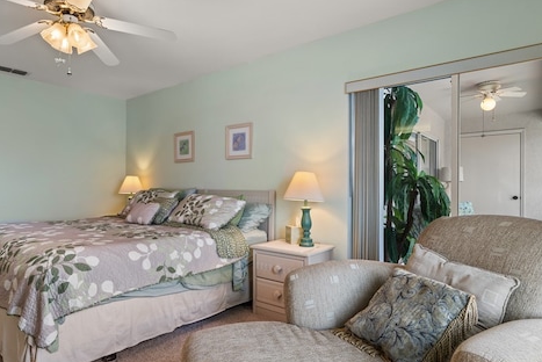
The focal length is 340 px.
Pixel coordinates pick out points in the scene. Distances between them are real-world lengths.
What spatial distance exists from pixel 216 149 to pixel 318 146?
50.2 inches

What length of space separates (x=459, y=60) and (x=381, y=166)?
0.85 metres

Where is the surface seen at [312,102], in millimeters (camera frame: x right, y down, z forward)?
(350, -675, 3018)

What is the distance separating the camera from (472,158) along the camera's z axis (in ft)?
7.83

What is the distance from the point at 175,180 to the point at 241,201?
4.64ft

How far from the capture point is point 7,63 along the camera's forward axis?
3.34m

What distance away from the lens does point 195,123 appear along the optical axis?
3972 mm

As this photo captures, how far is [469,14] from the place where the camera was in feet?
7.63

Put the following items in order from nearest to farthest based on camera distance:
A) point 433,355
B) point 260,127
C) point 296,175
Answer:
point 433,355, point 296,175, point 260,127

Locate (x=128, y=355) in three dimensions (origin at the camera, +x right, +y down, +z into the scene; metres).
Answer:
(-0.93, 1.14, 2.15)

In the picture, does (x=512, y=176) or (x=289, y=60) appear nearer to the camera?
(x=512, y=176)

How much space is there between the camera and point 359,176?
9.12 feet

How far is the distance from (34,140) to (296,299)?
3940mm

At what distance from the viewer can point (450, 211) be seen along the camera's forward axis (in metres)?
2.43

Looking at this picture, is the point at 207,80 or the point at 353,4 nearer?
the point at 353,4

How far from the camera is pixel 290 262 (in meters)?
2.59

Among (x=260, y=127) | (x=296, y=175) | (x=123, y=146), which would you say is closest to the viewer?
(x=296, y=175)

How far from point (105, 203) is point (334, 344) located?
418cm

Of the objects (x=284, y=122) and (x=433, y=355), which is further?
(x=284, y=122)

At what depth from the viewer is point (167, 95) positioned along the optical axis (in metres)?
4.30

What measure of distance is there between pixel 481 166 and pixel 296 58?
1704 millimetres

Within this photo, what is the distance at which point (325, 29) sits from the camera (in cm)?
279

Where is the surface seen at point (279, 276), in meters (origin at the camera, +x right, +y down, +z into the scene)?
(0.05, 0.74, 2.66)
